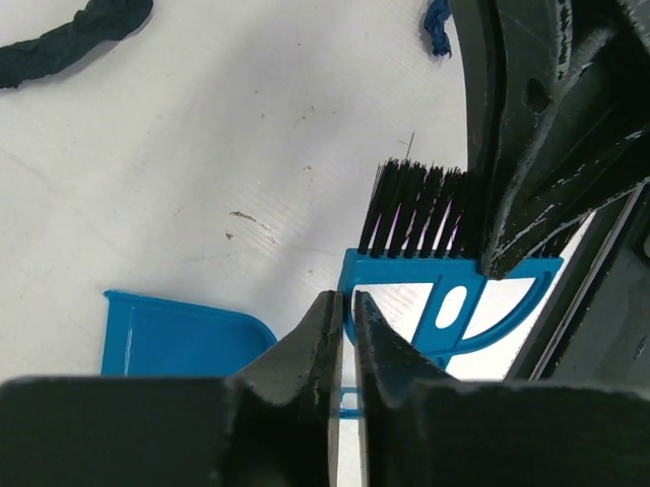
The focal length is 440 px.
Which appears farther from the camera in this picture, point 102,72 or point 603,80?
point 102,72

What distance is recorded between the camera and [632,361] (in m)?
0.352

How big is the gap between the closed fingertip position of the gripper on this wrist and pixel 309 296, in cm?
16.2

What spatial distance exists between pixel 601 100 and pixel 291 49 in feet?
0.769

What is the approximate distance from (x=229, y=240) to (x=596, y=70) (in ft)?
0.777

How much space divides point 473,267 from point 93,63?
0.887 ft

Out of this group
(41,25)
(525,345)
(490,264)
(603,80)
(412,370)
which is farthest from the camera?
(525,345)

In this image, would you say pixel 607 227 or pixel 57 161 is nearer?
pixel 57 161

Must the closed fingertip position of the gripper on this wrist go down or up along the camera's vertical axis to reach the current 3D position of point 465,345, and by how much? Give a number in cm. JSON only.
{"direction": "down", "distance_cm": 2.5}

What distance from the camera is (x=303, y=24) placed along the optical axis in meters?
0.311

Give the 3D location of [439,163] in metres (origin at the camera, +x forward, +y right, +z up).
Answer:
(0.326, 0.088, 0.060)

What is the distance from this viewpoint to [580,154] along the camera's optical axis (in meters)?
0.129

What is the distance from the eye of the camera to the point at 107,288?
0.288 m

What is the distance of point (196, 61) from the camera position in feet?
0.982

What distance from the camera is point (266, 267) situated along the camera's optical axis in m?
0.304

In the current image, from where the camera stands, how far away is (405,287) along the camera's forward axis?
320 millimetres

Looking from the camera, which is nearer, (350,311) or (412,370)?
(412,370)

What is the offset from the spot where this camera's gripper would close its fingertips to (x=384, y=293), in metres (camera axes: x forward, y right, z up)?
(0.168, 0.033, -0.017)

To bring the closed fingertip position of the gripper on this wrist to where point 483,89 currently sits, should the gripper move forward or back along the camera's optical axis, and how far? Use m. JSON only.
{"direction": "back", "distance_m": 0.025}

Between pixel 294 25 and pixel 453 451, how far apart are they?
32.6 cm

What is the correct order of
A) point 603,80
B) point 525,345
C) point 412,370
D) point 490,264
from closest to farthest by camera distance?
point 412,370 → point 603,80 → point 490,264 → point 525,345

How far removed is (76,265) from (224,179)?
107mm

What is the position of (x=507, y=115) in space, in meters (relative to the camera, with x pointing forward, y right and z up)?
(0.118, 0.051, 0.036)

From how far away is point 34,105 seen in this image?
28.3cm

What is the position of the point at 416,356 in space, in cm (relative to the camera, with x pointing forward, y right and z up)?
(8.9, 1.9, -2.3)

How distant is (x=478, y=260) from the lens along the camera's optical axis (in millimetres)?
155

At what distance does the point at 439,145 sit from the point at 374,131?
5.1 cm
